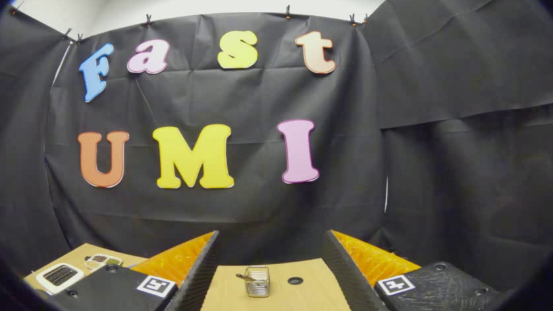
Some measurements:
The actual distance between the point at (359, 164) and the point at (215, 217) is close to 27.7 inches.
In this image, the depth of the point at (215, 217) is roughly 34.2 inches.
From the viewpoint of this photo, the point at (241, 247) is 34.7 inches away.
Weighing the point at (303, 280) against the point at (345, 163) for camera distance, the nearer is the point at (303, 280).
